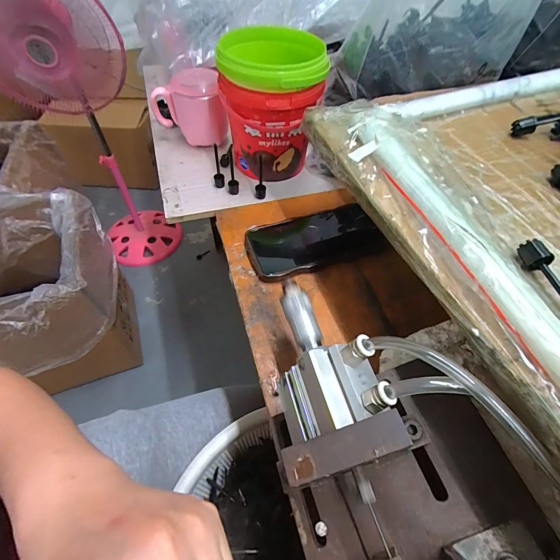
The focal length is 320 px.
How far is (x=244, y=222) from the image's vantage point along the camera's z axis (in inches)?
16.55

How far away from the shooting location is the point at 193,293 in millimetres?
1188

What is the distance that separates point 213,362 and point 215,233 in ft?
1.561

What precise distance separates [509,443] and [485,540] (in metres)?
0.066

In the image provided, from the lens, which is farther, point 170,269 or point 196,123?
point 170,269

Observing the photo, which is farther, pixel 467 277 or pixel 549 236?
pixel 549 236

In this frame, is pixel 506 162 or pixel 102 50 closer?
pixel 506 162

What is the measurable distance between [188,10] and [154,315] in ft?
2.943

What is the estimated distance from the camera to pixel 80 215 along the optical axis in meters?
0.774

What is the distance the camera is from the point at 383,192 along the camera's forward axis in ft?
0.837

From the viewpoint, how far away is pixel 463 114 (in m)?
0.324

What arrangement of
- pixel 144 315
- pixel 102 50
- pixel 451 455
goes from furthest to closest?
pixel 144 315 > pixel 102 50 > pixel 451 455

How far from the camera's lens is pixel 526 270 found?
8.21 inches

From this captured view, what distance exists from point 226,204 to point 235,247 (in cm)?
8.1

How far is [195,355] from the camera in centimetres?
107.6

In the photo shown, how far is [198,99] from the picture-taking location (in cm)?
44.8

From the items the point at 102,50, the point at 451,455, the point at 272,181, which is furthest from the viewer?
the point at 102,50

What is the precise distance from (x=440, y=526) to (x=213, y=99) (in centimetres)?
51.5

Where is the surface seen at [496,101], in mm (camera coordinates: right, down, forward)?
(223, -183, 332)

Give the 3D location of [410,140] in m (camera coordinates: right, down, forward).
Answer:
(0.112, -0.119, 0.277)

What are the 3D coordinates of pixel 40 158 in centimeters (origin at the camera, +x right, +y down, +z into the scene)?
(-76.3, -38.7, 103.1)

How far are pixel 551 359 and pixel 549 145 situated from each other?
0.238m

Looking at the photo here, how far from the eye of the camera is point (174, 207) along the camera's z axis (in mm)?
435
